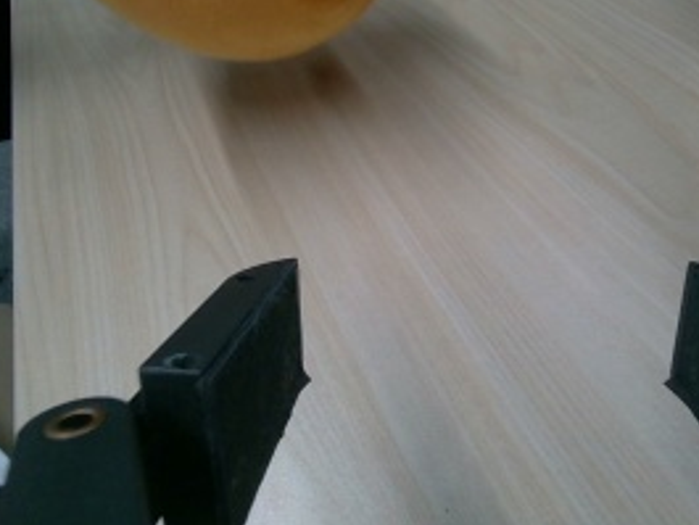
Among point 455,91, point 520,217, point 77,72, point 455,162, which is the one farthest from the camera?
point 77,72

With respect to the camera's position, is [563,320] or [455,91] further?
[455,91]

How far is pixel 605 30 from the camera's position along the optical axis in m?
0.28

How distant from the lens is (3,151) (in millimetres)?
1611

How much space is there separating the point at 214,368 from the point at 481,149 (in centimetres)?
19.2

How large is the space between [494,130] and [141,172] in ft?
0.53

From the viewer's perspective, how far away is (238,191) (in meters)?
0.25

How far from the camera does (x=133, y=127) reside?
0.993 ft

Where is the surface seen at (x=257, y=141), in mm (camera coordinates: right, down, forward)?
(-42, -56, 274)

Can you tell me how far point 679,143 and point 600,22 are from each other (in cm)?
10.4

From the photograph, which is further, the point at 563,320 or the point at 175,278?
the point at 175,278

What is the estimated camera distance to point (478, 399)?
0.548 feet

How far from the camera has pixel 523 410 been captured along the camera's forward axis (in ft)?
0.53

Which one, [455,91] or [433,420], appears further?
[455,91]

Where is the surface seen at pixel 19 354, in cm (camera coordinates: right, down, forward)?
(-11.5, 3.2, 21.9)

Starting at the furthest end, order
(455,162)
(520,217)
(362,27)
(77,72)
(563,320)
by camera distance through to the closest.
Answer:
(77,72)
(362,27)
(455,162)
(520,217)
(563,320)

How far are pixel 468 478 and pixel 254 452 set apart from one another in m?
0.09

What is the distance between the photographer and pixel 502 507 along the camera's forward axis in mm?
146

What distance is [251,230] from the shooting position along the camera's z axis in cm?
23.6

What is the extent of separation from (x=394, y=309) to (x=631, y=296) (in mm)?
79

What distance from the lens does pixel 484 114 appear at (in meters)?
0.25

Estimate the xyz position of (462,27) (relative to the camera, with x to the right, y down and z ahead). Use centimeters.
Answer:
(6.2, -12.9, 30.6)

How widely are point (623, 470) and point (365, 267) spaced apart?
0.11 metres
